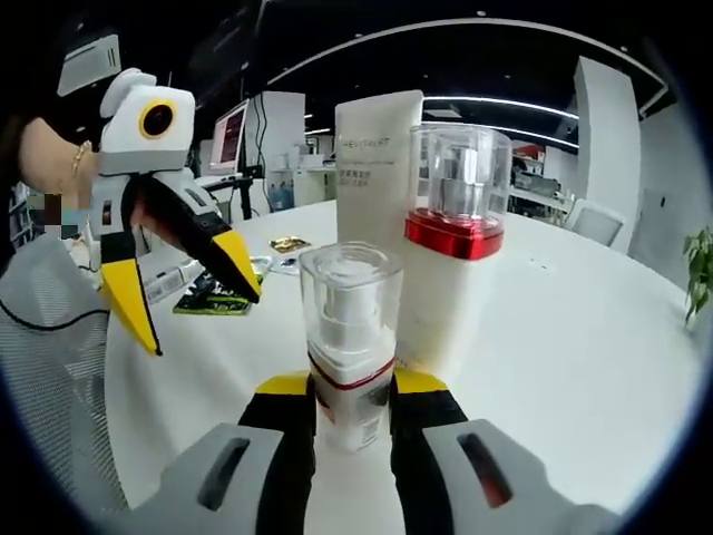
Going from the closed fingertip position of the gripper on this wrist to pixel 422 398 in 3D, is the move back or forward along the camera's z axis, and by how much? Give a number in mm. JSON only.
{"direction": "back", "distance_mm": 49}

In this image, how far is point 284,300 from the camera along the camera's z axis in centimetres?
26.8

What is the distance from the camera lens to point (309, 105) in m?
4.66

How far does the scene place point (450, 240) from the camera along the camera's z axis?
0.08m

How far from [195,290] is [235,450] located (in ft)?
0.97

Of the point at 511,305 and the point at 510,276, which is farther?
the point at 510,276

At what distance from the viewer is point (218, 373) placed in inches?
6.41

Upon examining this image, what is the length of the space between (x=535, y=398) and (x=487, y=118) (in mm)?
6690

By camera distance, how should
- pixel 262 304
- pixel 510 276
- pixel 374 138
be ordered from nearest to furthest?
pixel 374 138
pixel 262 304
pixel 510 276

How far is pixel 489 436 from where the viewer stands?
4.7 centimetres

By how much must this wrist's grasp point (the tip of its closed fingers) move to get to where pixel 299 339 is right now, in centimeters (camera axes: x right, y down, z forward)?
(-6.2, 1.1, 8.2)

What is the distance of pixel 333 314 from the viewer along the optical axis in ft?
0.22

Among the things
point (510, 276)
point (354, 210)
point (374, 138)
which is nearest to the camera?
point (374, 138)

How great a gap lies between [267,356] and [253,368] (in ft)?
0.06

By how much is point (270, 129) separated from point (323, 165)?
4.924 feet

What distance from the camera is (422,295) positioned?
0.309ft

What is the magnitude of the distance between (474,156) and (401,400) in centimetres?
9.5

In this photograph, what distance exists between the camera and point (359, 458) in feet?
0.36

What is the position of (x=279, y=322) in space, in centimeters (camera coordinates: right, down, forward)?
(-7.7, 5.6, 23.1)

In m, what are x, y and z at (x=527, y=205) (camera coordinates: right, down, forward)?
(2.149, -0.773, 2.252)

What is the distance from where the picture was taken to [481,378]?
15.8 centimetres

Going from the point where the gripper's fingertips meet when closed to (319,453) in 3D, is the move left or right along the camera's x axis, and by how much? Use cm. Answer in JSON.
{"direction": "left", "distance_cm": 3.2}

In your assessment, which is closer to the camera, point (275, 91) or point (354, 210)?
point (354, 210)

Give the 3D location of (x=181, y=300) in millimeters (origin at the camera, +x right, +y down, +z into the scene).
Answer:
(-232, 43, 254)

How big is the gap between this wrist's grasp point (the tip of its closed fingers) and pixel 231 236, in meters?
0.12

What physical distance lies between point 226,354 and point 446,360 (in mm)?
185

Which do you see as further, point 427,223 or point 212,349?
point 212,349
